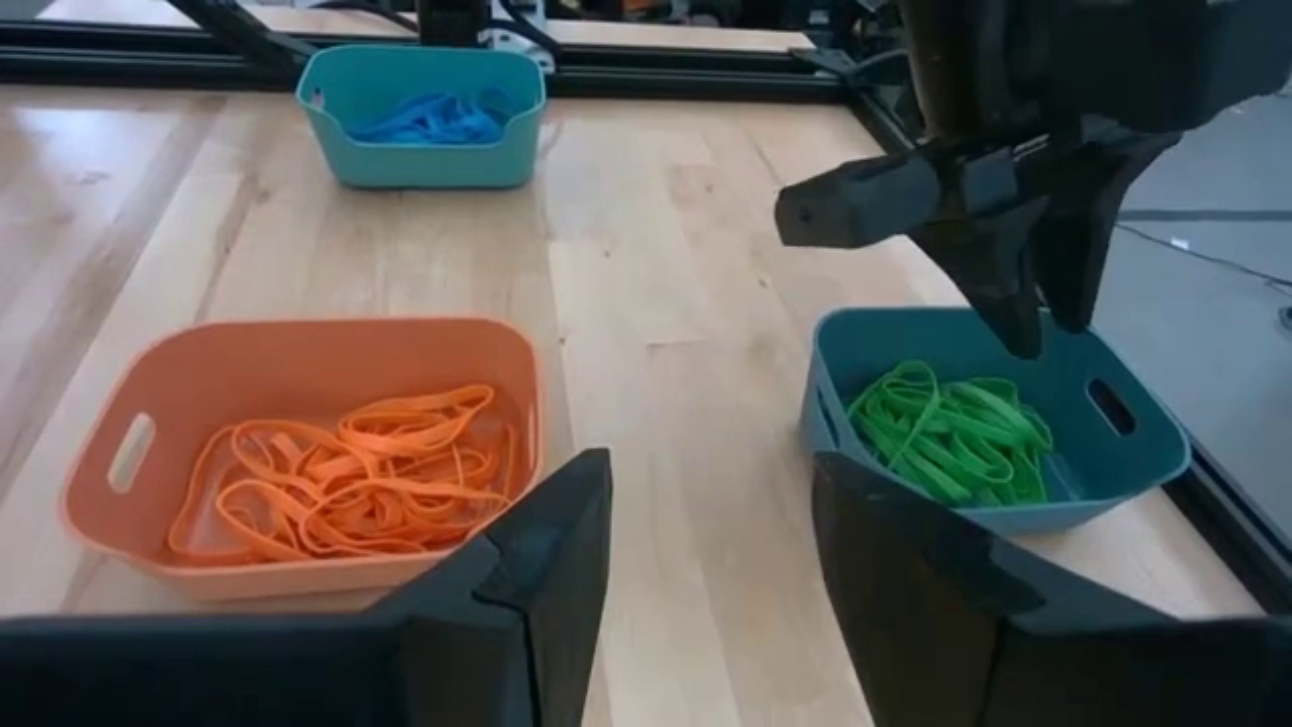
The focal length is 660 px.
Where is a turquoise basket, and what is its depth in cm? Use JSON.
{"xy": [426, 158], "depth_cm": 42.6}
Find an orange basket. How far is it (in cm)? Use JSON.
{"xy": [122, 406], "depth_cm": 23.5}
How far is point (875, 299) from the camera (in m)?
0.421
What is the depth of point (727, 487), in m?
0.309
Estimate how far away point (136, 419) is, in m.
0.240
